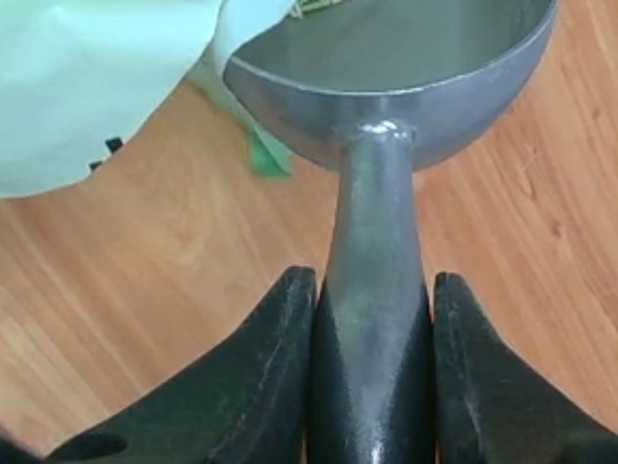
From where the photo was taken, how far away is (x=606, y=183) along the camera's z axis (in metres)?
0.529

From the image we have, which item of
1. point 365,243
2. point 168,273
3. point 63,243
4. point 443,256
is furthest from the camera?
point 443,256

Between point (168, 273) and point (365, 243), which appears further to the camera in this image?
point (168, 273)

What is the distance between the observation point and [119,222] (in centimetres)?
36.6

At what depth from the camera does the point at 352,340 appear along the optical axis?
0.121 metres

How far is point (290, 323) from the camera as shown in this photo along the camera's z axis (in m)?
0.118

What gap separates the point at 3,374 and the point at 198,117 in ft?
0.435

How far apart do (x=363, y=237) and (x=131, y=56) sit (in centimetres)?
5.3

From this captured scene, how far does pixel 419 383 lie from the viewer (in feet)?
0.388

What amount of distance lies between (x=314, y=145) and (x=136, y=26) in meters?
0.040

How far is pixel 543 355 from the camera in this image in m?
0.502

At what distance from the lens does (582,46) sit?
0.514 m

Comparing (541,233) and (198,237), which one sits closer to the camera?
(198,237)

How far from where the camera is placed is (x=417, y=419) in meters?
0.114

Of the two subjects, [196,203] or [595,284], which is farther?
[595,284]

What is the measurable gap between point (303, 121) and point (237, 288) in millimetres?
242

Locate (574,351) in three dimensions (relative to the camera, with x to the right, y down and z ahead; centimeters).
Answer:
(16.7, 7.5, 51.6)

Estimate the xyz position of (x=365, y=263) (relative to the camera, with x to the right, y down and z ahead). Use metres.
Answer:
(0.009, 0.005, 0.132)

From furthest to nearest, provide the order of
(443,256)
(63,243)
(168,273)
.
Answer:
1. (443,256)
2. (168,273)
3. (63,243)

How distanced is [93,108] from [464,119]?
2.70 inches

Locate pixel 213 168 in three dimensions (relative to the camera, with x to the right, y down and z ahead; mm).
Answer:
(-42, -29, 387)

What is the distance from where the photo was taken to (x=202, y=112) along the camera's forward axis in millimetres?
383
